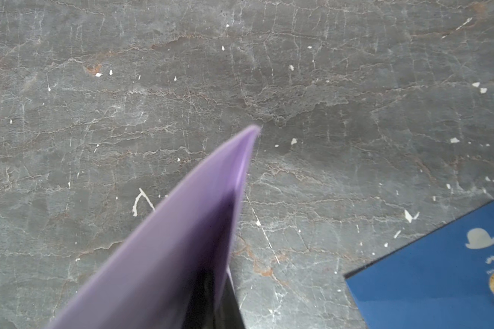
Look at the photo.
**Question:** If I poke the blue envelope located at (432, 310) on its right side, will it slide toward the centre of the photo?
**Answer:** Yes.

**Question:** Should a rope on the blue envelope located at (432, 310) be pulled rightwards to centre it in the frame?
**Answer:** No.

